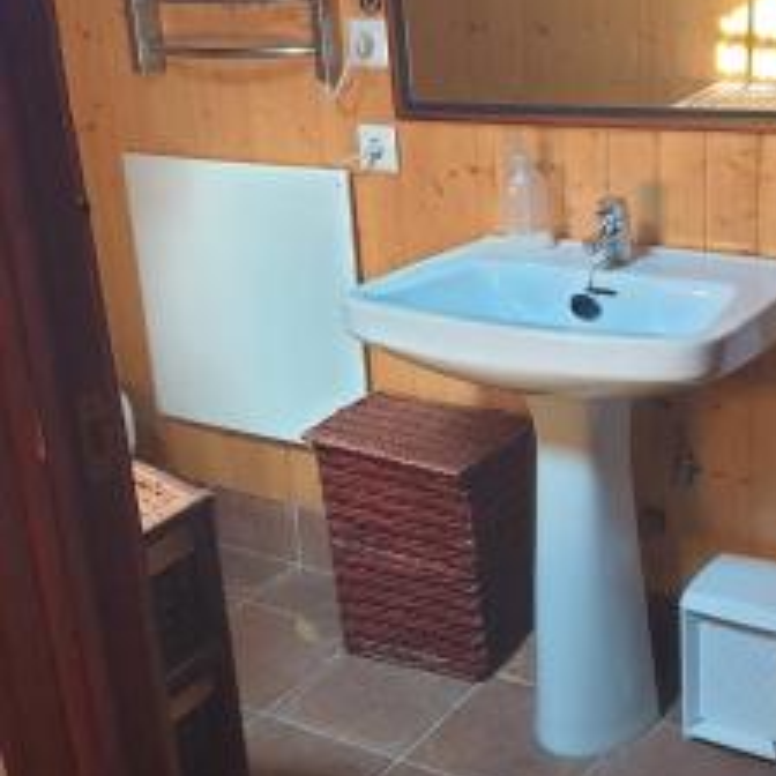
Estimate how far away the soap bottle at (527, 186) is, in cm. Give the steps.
Opposite edges: (523, 143), (529, 240)
Physical size ≈ 19.1 cm
Size in the image = √((529 - 523)² + (240 - 143)²) = 97 px
Focal length ≈ 1380 px
Depth = focal length · physical size / size in the image = 1380 · 19.1 / 97 = 271.7 cm
